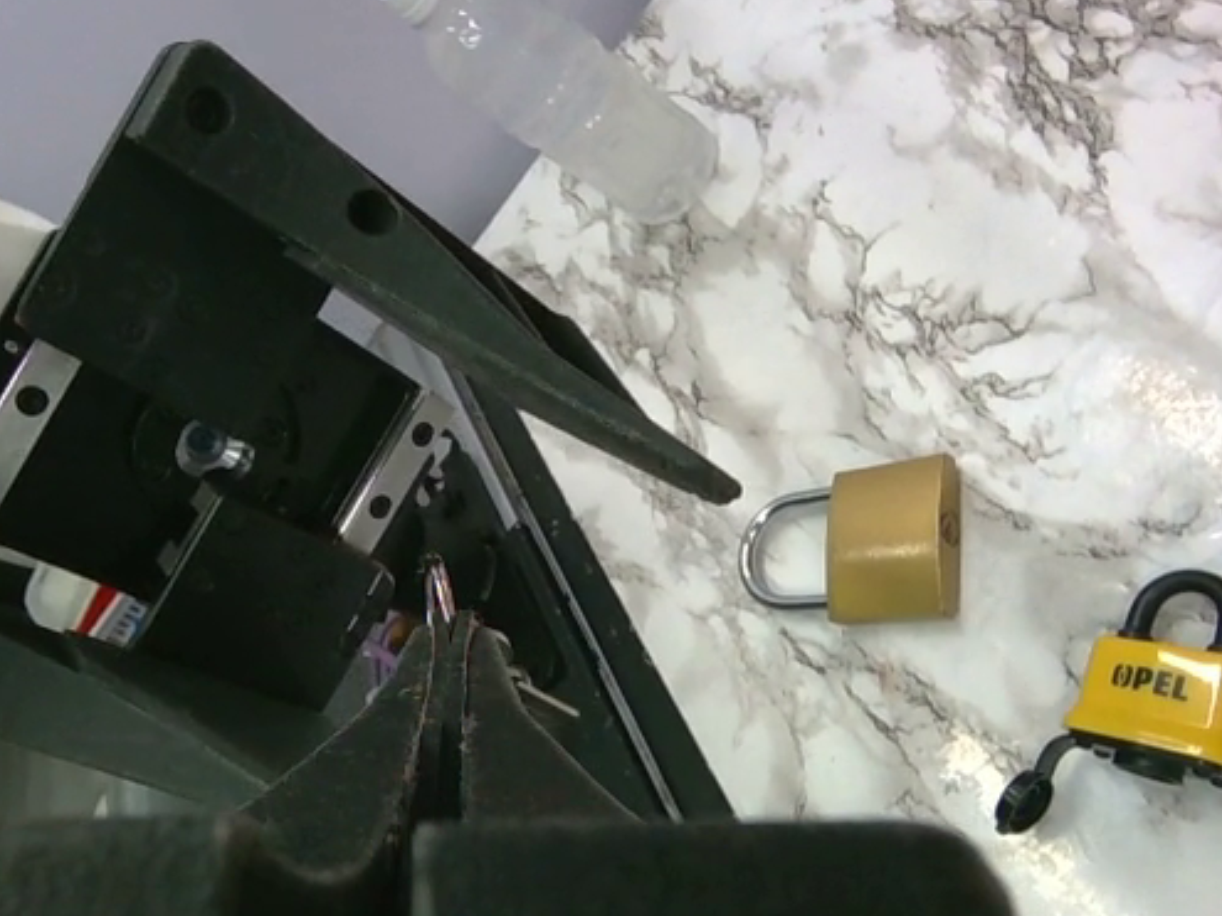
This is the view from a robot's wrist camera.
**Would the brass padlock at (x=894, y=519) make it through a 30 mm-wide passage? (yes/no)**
no

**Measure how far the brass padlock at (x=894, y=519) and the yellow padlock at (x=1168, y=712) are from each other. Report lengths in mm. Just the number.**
120

